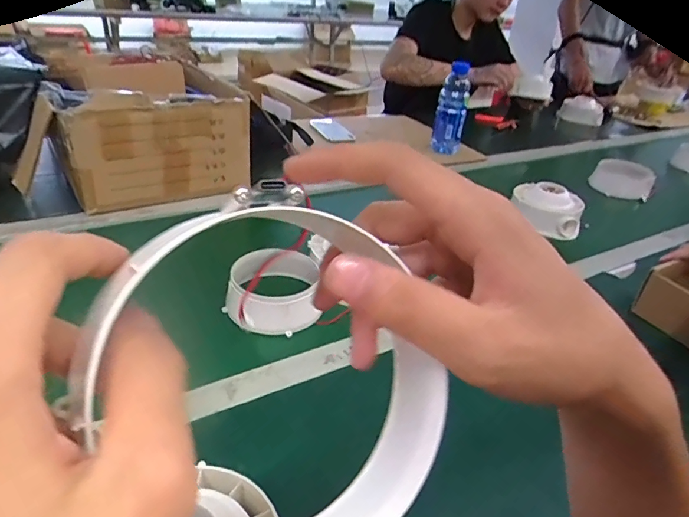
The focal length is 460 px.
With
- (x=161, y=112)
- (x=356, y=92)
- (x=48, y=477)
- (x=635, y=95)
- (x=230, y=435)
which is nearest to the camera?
(x=48, y=477)

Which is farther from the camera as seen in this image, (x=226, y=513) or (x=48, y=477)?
(x=226, y=513)

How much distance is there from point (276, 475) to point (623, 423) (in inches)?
11.55

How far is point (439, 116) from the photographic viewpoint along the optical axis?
111.9 cm

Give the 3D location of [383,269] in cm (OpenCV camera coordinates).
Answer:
(1.3, 0.4, 15.3)

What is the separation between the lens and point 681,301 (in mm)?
593

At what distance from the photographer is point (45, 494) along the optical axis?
9.5cm

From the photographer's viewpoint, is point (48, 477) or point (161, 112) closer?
point (48, 477)

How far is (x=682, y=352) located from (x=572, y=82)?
137.9cm

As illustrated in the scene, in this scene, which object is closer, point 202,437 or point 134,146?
point 202,437

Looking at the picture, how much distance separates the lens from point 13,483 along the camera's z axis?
0.092 m

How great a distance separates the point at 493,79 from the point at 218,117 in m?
0.969

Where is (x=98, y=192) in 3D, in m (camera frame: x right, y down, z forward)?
(-0.390, -0.105, 0.738)

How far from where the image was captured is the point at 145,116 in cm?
72.2

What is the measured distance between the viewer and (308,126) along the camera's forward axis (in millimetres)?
1222

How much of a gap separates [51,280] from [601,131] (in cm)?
171.8

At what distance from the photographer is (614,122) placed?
4.830 feet

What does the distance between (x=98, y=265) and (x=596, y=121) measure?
1.658 m

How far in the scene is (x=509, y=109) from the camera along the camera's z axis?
1.535m

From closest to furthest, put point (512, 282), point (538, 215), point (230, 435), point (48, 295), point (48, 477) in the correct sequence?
1. point (48, 477)
2. point (48, 295)
3. point (512, 282)
4. point (230, 435)
5. point (538, 215)

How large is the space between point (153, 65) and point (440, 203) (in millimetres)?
845

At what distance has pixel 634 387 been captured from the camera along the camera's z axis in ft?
0.563

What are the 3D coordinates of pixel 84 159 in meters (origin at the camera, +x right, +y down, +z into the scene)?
(-0.393, -0.150, 0.704)
